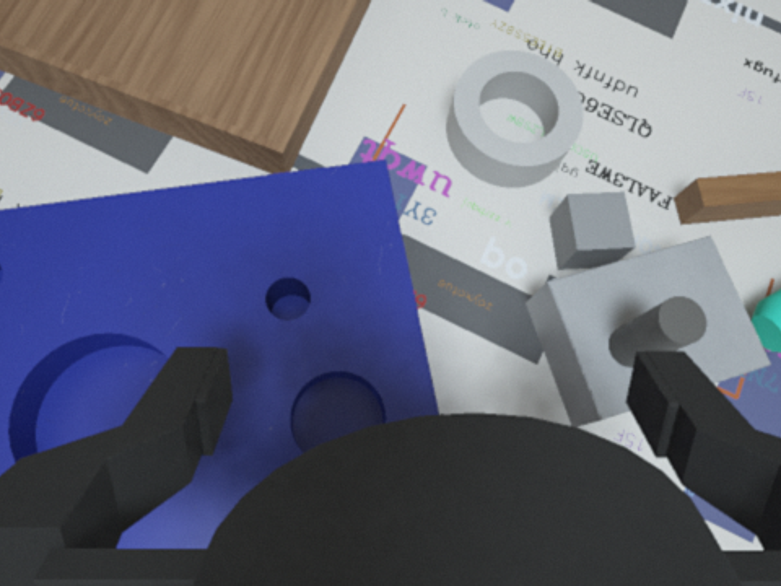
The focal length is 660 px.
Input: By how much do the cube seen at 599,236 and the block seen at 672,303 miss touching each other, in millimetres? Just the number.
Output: 4
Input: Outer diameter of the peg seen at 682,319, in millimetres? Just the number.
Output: 14
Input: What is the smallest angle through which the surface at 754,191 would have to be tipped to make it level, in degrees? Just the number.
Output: 0
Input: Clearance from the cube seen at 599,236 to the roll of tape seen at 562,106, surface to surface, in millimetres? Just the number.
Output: 15
